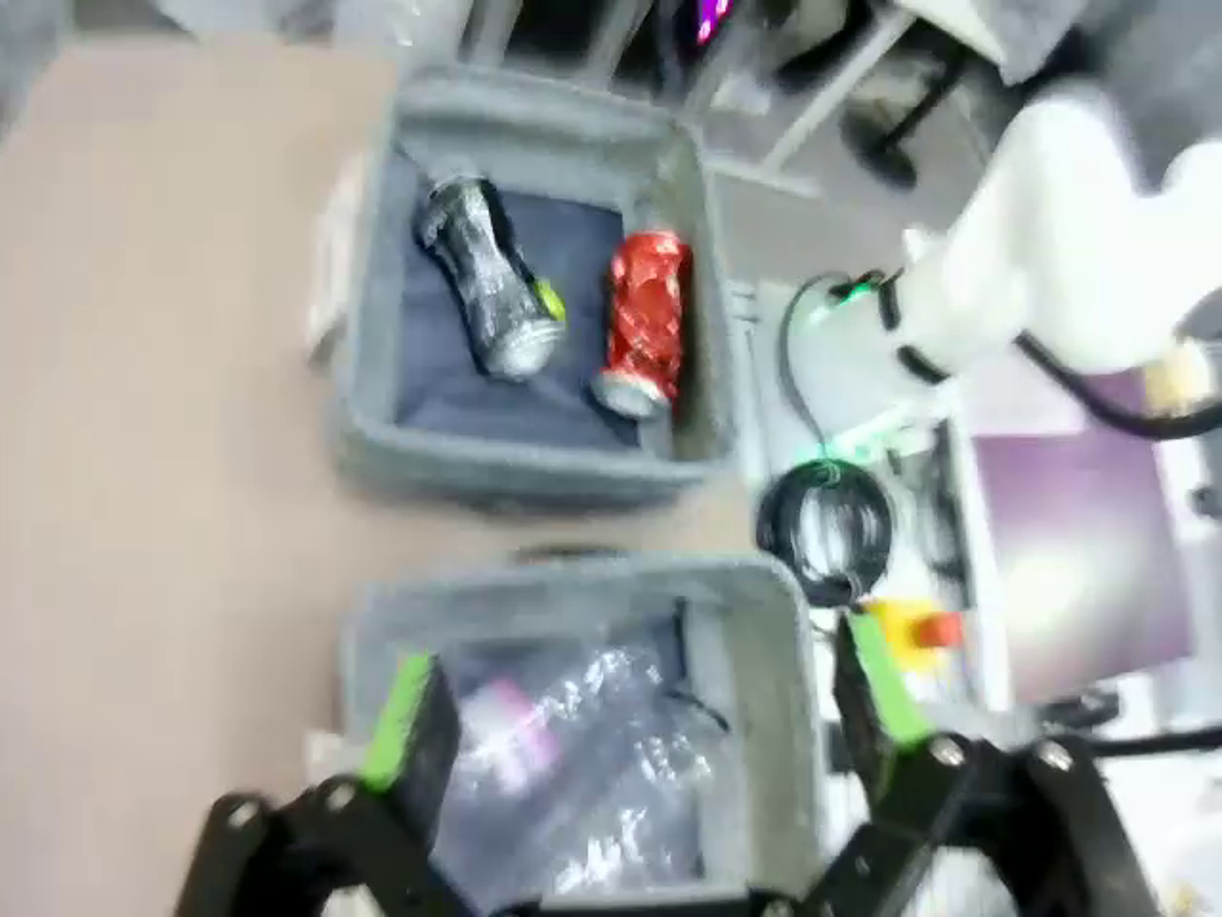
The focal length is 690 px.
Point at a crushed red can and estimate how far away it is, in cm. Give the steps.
Position in the image: (638, 383)
Edges: (610, 319), (678, 329)
Span in the image = sqrt((678 - 610)^2 + (329 - 319)^2) = 69 px
True span ≈ 4.4 cm
Distance from the camera = focal length * true span / span in the image = 690 * 4.4 / 69 = 44.0 cm
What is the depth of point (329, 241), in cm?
42.1
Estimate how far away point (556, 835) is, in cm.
35.6
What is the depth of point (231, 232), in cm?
39.6
